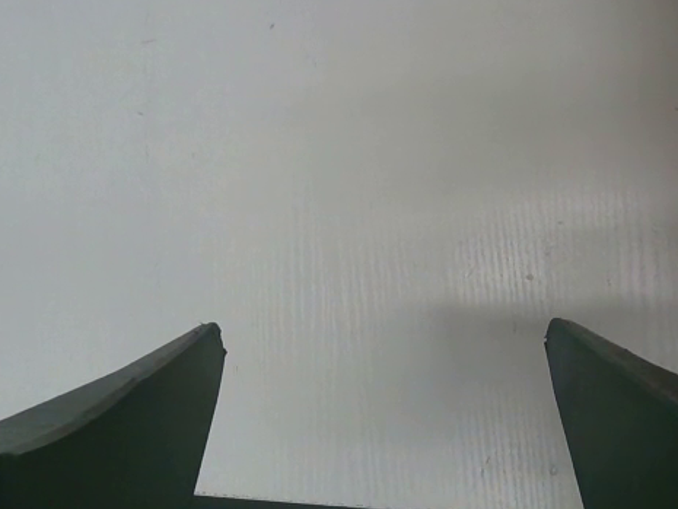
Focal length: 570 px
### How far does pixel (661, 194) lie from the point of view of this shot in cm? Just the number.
25.2

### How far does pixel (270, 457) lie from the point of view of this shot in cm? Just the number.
31.3

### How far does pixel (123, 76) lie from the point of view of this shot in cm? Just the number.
37.0

